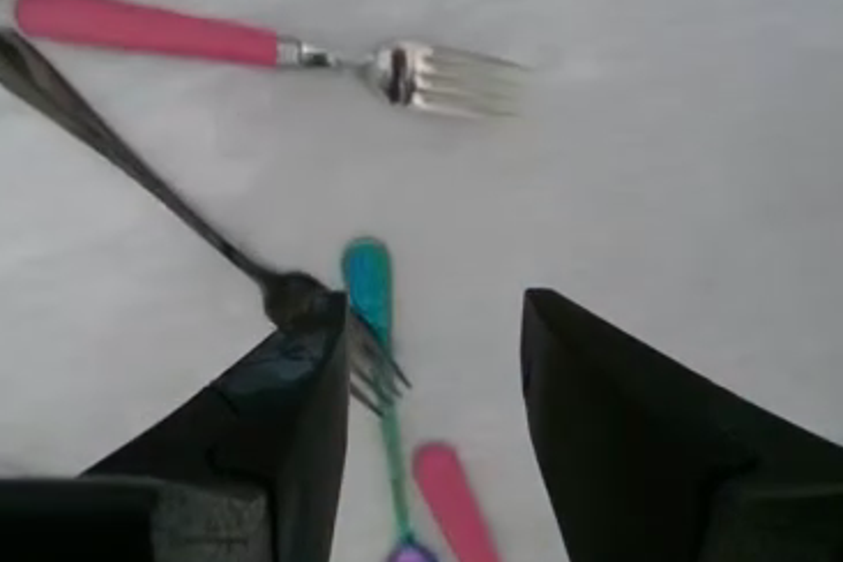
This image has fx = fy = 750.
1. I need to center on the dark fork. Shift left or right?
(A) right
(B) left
B
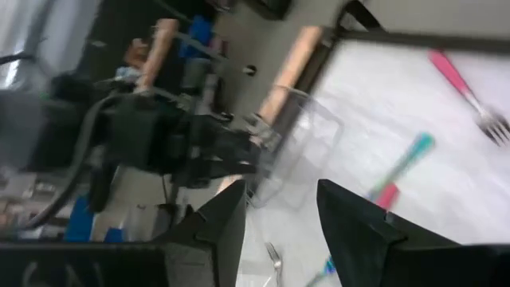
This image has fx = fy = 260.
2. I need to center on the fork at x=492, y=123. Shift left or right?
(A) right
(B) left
A
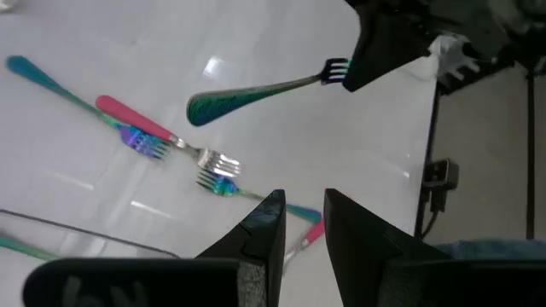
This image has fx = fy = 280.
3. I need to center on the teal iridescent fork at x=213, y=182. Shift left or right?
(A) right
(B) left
B
